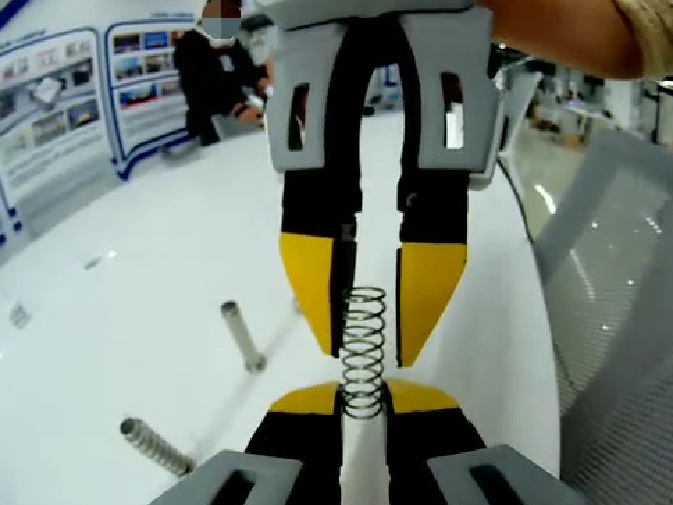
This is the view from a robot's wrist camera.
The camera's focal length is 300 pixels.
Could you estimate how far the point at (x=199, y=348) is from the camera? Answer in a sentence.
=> The camera depth at the point at (x=199, y=348) is 8.5 in.
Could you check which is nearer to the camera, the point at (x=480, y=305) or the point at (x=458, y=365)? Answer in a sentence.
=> Depth-wise, of the point at (x=480, y=305) and the point at (x=458, y=365), the nearer is the point at (x=458, y=365).
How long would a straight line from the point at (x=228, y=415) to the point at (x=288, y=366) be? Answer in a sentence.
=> distance from the point at (x=228, y=415) to the point at (x=288, y=366) is roughly 2.2 in
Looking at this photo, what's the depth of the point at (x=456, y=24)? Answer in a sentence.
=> Relative to the camera, the point at (x=456, y=24) sits at a depth of 2.8 in.
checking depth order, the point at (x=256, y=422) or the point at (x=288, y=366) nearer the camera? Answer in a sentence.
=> Checking the point at (x=256, y=422) against the point at (x=288, y=366), the one with less depth is the point at (x=256, y=422).
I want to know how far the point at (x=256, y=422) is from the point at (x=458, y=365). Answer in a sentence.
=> Measured in 3D, the distance from the point at (x=256, y=422) to the point at (x=458, y=365) is 5.4 in.
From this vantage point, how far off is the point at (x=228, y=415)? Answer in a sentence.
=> In this image, the depth of the point at (x=228, y=415) is roughly 6.5 in.
